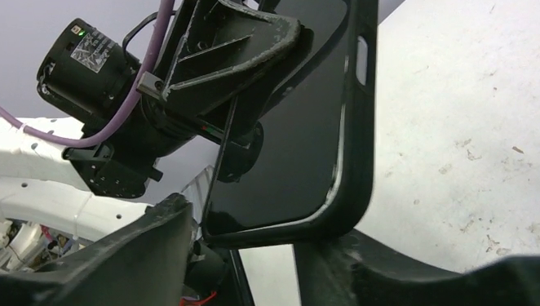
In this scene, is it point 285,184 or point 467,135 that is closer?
point 285,184

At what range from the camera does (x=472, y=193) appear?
0.375 meters

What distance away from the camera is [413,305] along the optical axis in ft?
0.157

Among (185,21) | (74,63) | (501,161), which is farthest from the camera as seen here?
(501,161)

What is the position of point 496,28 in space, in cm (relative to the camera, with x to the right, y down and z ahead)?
(30.4, -16.8, 49.5)

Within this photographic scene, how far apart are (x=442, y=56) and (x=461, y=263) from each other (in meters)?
0.314

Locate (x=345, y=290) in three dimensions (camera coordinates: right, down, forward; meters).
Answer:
(0.015, 0.028, 0.073)

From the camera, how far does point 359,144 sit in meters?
0.094

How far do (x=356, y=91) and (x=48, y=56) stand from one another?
0.239 meters

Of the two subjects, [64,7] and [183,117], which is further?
[64,7]

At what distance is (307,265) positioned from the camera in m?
0.111

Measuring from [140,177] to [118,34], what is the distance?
1.351 ft

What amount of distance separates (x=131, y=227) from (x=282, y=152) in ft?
0.168

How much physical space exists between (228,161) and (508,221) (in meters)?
0.313

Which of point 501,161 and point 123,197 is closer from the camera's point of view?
point 123,197

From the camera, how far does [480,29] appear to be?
1.684 feet

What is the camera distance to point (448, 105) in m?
0.466

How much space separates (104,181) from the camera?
0.305 m

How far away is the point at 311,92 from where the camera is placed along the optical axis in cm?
11.5

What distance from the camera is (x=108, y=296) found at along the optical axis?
0.060 metres

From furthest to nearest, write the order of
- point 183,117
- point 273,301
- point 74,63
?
point 273,301 → point 74,63 → point 183,117

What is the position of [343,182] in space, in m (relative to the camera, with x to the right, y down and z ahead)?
(0.018, 0.007, 0.089)

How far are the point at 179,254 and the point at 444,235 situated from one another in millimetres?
323
